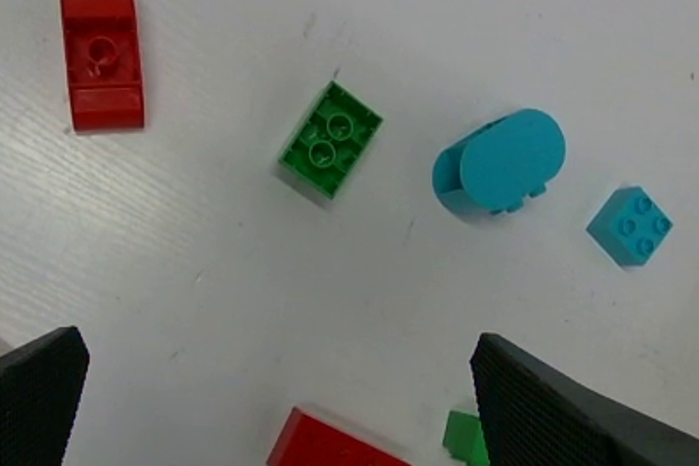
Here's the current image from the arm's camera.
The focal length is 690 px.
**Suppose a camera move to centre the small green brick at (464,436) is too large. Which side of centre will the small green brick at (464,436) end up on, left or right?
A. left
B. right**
A.

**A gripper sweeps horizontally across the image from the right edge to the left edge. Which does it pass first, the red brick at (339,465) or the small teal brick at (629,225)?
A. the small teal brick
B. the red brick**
A.

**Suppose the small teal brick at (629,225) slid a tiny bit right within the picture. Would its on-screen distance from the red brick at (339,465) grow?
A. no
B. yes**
B.

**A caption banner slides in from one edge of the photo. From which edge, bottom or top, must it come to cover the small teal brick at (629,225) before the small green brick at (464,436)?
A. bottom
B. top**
B.

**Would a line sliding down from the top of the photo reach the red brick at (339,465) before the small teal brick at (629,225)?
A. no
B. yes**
A.

